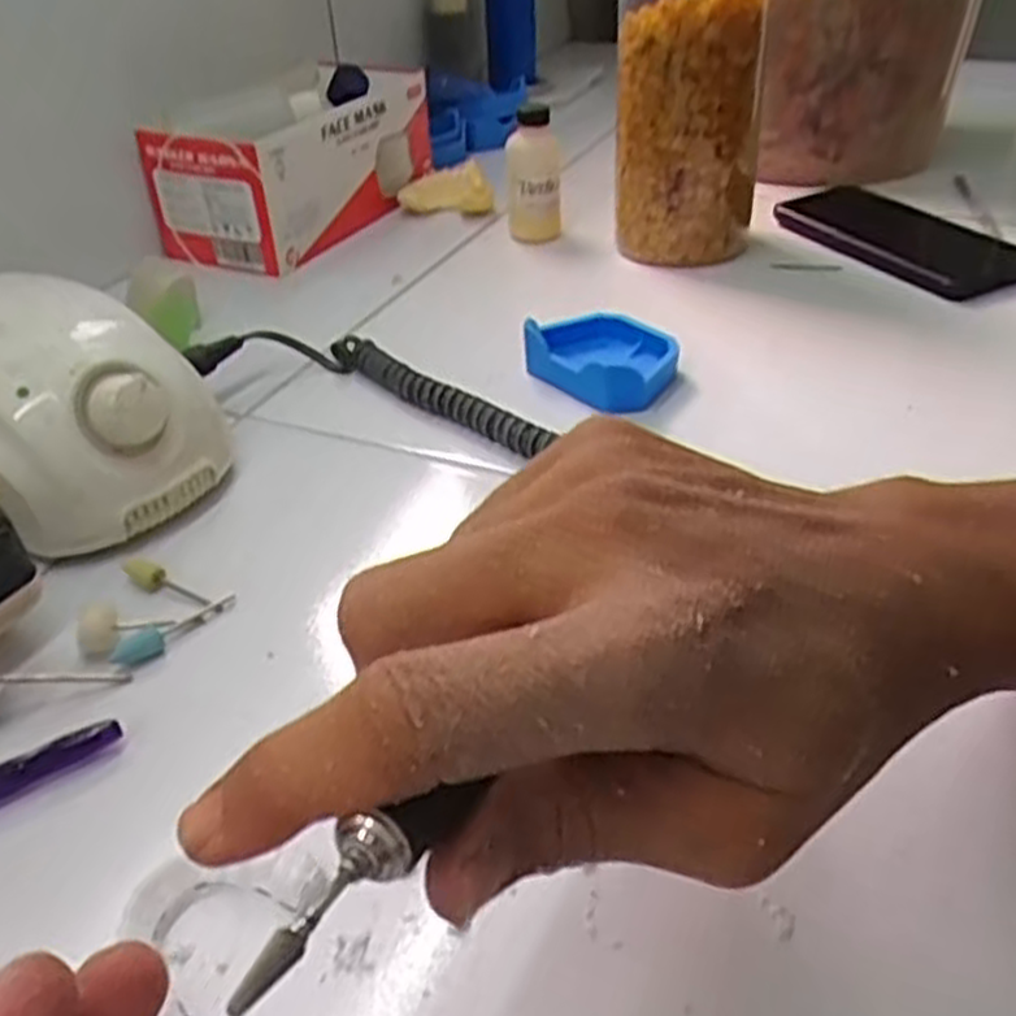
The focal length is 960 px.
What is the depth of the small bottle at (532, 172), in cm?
64.3
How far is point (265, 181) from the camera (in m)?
0.65
